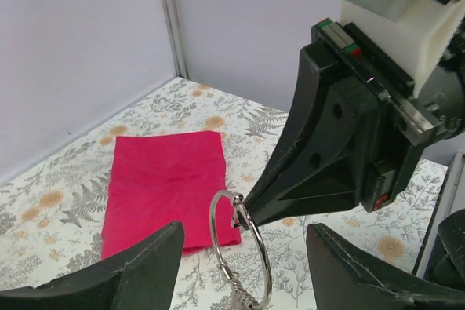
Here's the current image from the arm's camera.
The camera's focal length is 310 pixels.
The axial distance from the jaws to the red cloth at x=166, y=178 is 29.3 centimetres.
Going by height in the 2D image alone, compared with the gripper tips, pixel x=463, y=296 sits lower.
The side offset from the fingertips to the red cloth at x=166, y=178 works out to 14.9 centimetres left.
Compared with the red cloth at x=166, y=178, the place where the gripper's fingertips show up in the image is lower.
